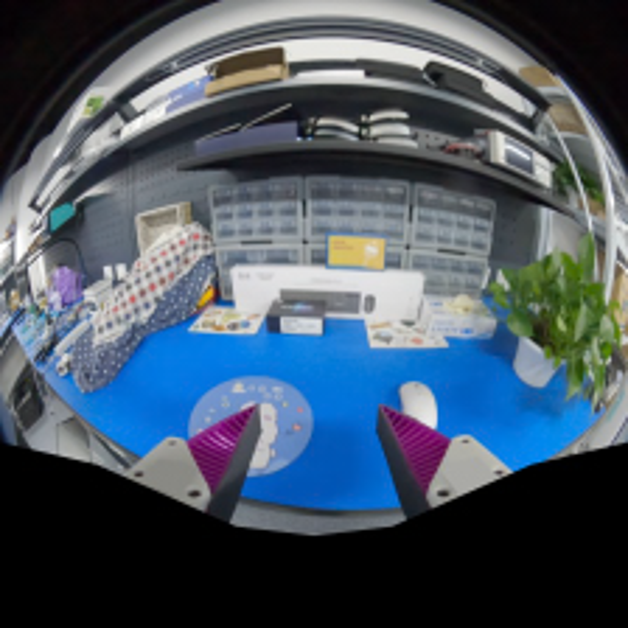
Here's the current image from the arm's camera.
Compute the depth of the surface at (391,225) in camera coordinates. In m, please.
approximately 0.611 m
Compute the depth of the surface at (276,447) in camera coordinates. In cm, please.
approximately 32.7 cm
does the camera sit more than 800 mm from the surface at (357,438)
no
